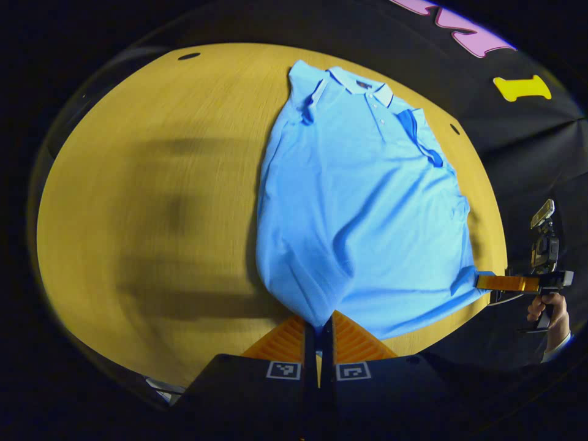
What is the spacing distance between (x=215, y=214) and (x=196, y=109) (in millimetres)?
161

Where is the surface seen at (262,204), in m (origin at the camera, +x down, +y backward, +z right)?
(-0.016, -0.165, -0.027)

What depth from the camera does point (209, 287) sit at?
13.6cm

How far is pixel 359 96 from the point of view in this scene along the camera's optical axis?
0.276 metres

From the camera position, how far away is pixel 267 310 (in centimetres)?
14.3

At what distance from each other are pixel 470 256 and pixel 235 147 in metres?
0.417

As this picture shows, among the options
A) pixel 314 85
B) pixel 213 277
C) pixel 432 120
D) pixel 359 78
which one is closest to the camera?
pixel 213 277

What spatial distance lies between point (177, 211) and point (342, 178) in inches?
6.59

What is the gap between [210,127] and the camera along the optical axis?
17.8 centimetres

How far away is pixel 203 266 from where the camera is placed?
0.140m

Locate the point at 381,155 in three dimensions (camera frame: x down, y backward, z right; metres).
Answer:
(-0.102, -0.232, 0.117)

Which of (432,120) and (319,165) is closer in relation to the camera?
(319,165)

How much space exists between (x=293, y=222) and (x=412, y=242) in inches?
5.96

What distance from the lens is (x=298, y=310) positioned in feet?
0.413

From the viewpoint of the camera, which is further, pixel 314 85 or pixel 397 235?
pixel 314 85

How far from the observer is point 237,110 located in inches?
7.67

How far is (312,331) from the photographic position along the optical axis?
104mm

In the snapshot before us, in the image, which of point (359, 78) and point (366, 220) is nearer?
point (366, 220)

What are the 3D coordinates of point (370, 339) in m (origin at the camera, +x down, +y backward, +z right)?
(0.079, -0.086, 0.041)

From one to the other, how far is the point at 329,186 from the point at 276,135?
0.277ft

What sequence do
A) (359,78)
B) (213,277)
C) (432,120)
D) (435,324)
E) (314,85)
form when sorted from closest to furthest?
(213,277)
(435,324)
(314,85)
(359,78)
(432,120)

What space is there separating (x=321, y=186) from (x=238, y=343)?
0.600ft

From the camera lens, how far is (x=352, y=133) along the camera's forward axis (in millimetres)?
230
